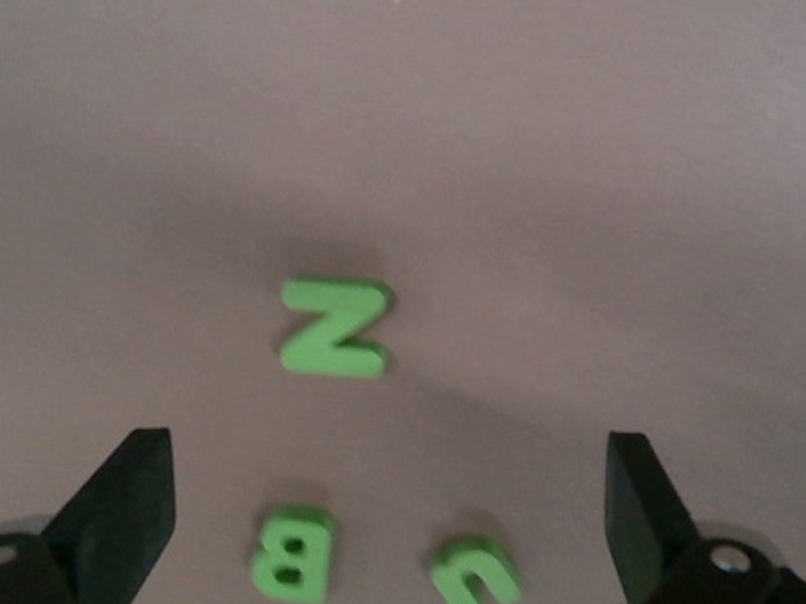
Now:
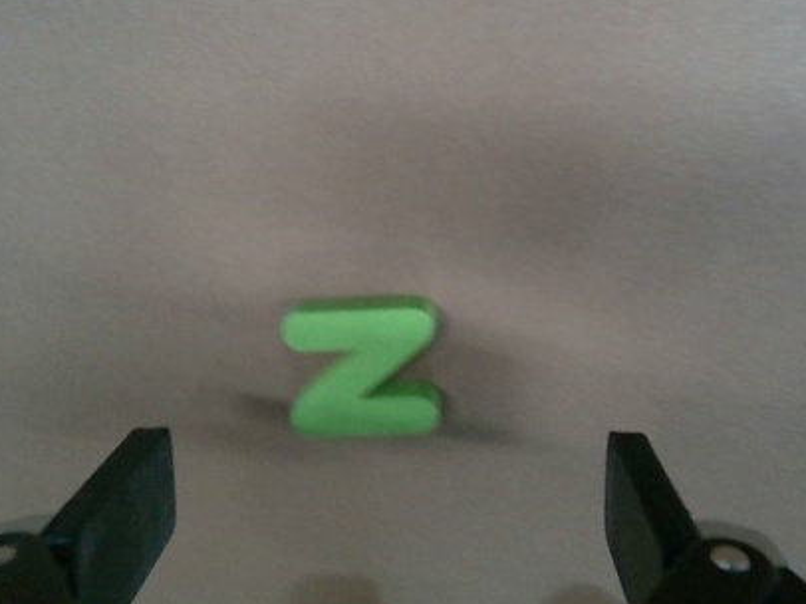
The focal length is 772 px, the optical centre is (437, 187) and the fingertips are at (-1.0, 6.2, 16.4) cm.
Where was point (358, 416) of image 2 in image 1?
[327, 360]
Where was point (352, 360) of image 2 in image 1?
[328, 319]
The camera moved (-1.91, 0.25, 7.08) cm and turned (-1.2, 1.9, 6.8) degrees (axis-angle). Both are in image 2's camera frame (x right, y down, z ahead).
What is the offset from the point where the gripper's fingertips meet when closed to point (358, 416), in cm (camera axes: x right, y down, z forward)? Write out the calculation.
Same point in image 1: (327, 360)
Lens distortion: small
With the camera's turn undone = (327, 360) rotated by (1.2, -1.9, -6.8) degrees = (322, 357)
Disparity in y = 357 - 416 = -59 px
Pixels from centre = 357 - 187 = 170 px
Depth = (focal length * move down - pixels from centre * move ahead) / disparity = (772 * 0.25 - 170 * 7.08) / (-59) = (193 - 1203.6) / (-59) = -1010.6 / (-59) = 17.1 cm
Right of the camera = (x - centre x) * depth / focal length = (358 - 437) * 17.1 / 772 = -1.7 cm
Down from the camera = (y - centre y) * depth / focal length = (416 - 187) * 17.1 / 772 = 5.1 cm
Offset = (right, down, depth) - fingertips = (-1.7, 5.1, 17.1) - (-1.0, 6.2, 16.4) = (-0.7, -1.1, 0.7) cm
Between the fingers? maybe
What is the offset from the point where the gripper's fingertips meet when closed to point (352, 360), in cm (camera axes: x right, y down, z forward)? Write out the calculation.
Same point in image 1: (328, 319)
Lens distortion: small
With the camera's turn undone = (328, 319) rotated by (1.2, -1.9, -6.8) degrees = (318, 317)
Disparity in y = 317 - 360 = -43 px
Pixels from centre = 317 - 187 = 130 px
Depth = (focal length * move down - pixels from centre * move ahead) / disparity = (772 * 0.25 - 130 * 7.08) / (-43) = (193 - 920.4) / (-43) = -727.4 / (-43) = 16.9 cm
Right of the camera = (x - centre x) * depth / focal length = (352 - 437) * 16.9 / 772 = -1.9 cm
Down from the camera = (y - centre y) * depth / focal length = (360 - 187) * 16.9 / 772 = 3.8 cm
Offset = (right, down, depth) - fingertips = (-1.9, 3.8, 16.9) - (-1.0, 6.2, 16.4) = (-0.9, -2.4, 0.5) cm
Between the fingers? no
